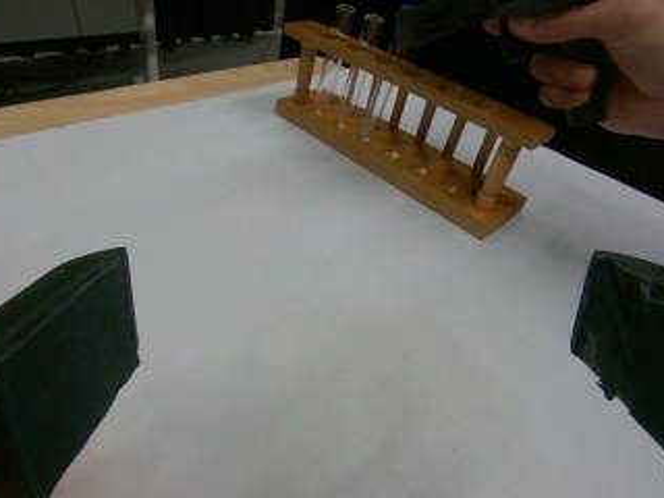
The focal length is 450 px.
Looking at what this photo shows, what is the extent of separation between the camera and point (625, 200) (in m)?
0.443

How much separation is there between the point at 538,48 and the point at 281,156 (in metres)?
0.206

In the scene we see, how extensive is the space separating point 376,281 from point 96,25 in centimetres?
171.2

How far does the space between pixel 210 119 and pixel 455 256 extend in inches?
10.03

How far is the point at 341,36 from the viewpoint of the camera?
0.383m

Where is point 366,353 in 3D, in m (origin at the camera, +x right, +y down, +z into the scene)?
(0.018, 0.057, 0.247)

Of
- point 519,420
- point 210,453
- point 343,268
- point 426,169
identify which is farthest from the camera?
point 426,169

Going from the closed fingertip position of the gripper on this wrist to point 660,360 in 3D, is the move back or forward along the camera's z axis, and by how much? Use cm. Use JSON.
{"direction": "back", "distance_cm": 4.2}

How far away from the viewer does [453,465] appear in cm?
20.8

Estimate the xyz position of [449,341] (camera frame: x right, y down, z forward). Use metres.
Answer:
(0.068, 0.054, 0.265)

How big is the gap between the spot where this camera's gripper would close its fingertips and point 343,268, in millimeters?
182

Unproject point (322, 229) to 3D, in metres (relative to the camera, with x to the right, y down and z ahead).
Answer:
(-0.007, -0.014, 0.322)

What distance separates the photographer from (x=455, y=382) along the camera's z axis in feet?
0.799

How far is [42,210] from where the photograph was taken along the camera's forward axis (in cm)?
28.4

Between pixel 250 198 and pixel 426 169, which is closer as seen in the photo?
pixel 250 198

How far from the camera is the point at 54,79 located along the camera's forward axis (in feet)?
5.640

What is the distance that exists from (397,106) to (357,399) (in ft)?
0.926

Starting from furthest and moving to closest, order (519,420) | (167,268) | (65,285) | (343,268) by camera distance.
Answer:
(343,268) → (167,268) → (519,420) → (65,285)

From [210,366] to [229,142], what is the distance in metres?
0.230

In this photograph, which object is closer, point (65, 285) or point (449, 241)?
point (65, 285)

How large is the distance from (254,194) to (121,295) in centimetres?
26.8

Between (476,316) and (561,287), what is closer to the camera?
(476,316)

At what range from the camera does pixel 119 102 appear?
451mm

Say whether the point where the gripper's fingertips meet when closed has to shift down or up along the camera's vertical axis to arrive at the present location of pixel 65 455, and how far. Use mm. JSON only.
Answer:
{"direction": "down", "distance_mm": 24}

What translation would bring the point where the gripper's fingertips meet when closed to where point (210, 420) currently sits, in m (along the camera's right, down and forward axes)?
(-0.060, 0.071, 0.089)

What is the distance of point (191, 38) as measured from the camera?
87.93 inches

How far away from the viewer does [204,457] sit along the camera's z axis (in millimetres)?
189
